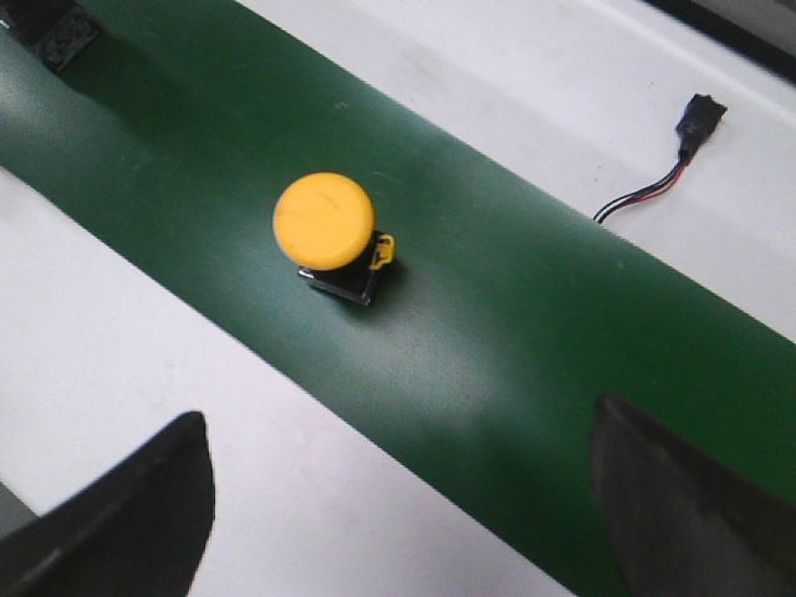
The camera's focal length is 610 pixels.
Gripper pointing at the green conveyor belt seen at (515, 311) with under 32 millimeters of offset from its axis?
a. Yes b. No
b. No

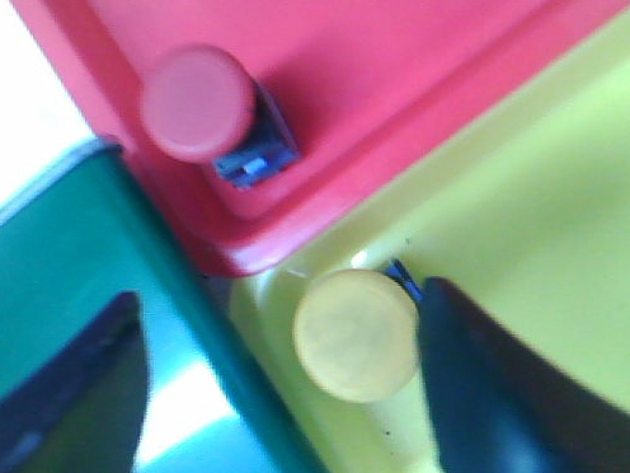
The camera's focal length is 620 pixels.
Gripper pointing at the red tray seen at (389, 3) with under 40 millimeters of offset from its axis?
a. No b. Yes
a. No

